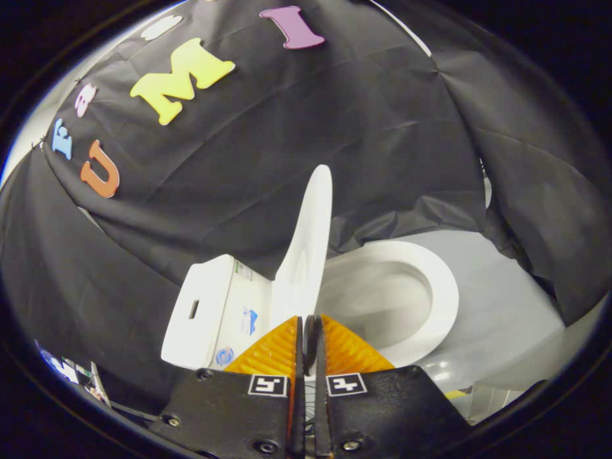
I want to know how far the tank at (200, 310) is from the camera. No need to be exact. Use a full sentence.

Along the camera's viewing axis, the tank at (200, 310) is 0.40 metres out.

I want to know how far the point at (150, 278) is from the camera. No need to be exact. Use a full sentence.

Along the camera's viewing axis, the point at (150, 278) is 1.04 metres out.

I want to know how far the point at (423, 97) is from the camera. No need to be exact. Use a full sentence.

Along the camera's viewing axis, the point at (423, 97) is 0.51 metres out.

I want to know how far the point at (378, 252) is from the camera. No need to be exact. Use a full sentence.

Along the camera's viewing axis, the point at (378, 252) is 0.54 metres out.

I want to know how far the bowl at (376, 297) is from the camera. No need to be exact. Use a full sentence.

Along the camera's viewing axis, the bowl at (376, 297) is 0.57 metres out.

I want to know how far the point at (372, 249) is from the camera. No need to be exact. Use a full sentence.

Along the camera's viewing axis, the point at (372, 249) is 0.56 metres out.

